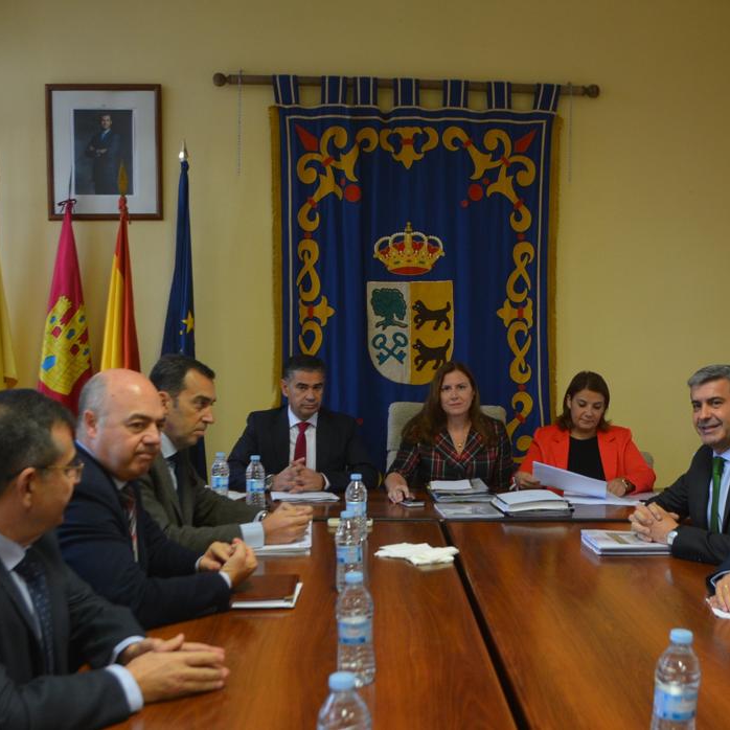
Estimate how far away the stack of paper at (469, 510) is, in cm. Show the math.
Opposite edges: (437, 512), (502, 513)
Actual size ~ 24.9 cm
Size in pixels = sqrt((502 - 437)**2 + (513 - 512)**2) = 65 px
Focal length ~ 880 px
Depth = focal length * actual size / size in pixels = 880 * 24.9 / 65 = 337.1 cm
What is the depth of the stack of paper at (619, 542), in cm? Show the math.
Opposite edges: (583, 545), (668, 545)
Actual size ~ 27.5 cm
Size in pixels = 668 - 583 = 85 px
Depth = focal length * actual size / size in pixels = 880 * 27.5 / 85 = 284.7 cm
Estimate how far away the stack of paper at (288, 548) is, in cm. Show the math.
Opposite edges: (256, 552), (313, 526)
Actual size ~ 19.7 cm
Size in pixels = sqrt((313 - 256)**2 + (552 - 526)**2) = 63 px
Depth = focal length * actual size / size in pixels = 880 * 19.7 / 63 = 275.2 cm
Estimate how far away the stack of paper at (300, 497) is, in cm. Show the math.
Opposite edges: (270, 497), (339, 497)
Actual size ~ 28.7 cm
Size in pixels = 339 - 270 = 69 px
Depth = focal length * actual size / size in pixels = 880 * 28.7 / 69 = 366.0 cm
